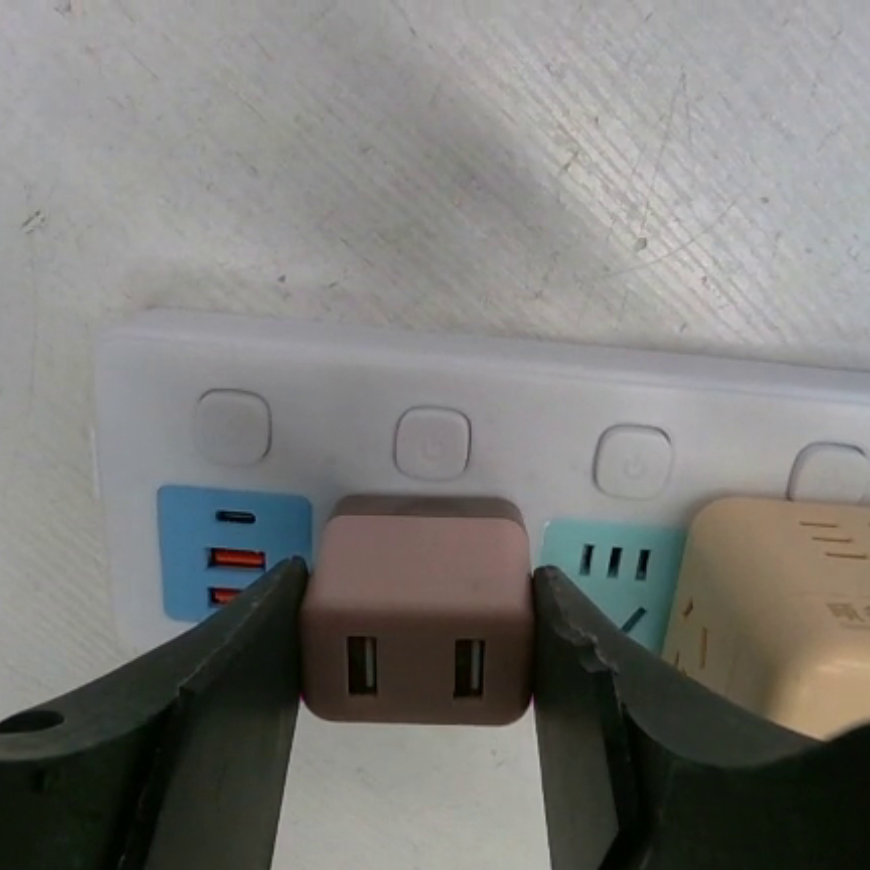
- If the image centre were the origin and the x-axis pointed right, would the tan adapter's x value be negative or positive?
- positive
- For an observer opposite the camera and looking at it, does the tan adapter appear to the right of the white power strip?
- no
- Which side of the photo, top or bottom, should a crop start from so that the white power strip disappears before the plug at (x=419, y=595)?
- top
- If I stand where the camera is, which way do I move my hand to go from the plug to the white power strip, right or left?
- right
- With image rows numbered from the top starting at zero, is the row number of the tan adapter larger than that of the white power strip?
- yes
